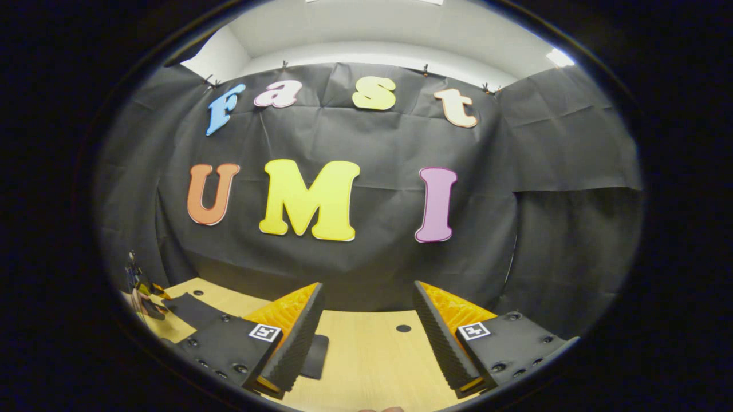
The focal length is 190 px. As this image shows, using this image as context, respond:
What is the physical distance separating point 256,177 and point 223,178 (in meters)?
0.162

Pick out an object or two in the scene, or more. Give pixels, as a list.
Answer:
- jeans (315, 356)

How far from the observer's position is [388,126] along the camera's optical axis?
0.641 m

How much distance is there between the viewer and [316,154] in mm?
595

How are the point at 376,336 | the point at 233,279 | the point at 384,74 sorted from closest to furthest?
1. the point at 376,336
2. the point at 233,279
3. the point at 384,74

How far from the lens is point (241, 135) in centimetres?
55.3

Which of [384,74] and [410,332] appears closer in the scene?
[410,332]

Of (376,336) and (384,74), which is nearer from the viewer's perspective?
(376,336)

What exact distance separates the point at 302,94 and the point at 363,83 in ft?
0.897

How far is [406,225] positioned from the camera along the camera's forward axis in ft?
1.997

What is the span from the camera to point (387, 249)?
1.974 ft

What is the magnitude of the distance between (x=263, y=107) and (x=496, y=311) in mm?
1515

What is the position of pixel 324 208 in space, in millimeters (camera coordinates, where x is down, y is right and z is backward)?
(-11, -142, -587)

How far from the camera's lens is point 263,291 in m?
0.591

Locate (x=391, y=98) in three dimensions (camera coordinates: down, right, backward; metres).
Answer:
(-0.551, 0.101, -0.643)

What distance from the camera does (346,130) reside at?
618 mm

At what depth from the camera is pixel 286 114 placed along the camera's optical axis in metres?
0.580

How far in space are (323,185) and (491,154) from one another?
72.7 centimetres
